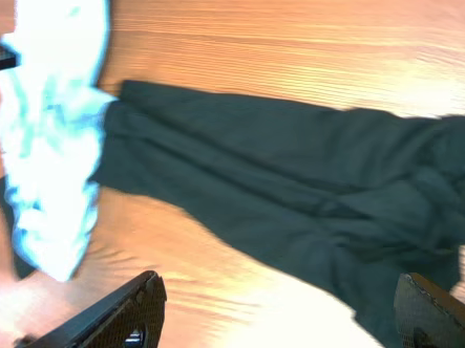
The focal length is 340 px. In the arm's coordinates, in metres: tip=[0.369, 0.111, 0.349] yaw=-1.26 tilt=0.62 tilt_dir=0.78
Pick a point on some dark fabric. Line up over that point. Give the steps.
Dark fabric: pixel (341, 193)
Going straight down, the gripper lands at: (367, 225)
Error right in the picture ≈ -0.031 m
Error up in the picture ≈ 0.040 m
Picture right, in the arm's axes = (cos(yaw), sin(yaw)) = (cos(-1.26), sin(-1.26)) = (0.306, -0.952)
Picture up, in the arm's axes = (-sin(yaw), cos(yaw)) = (0.952, 0.306)
Move = error right × picture right + error up × picture up = -0.031 × (0.306, -0.952) + 0.040 × (0.952, 0.306) = (0.029, 0.042) m
Target = tip + move = (0.369, 0.111) + (0.029, 0.042) = (0.398, 0.153) m
Length of the move = √(0.029² + 0.042²) = 0.051 m
Lined up before the move (within 0.02 m)? 0.051 ≥ 0.02, so no
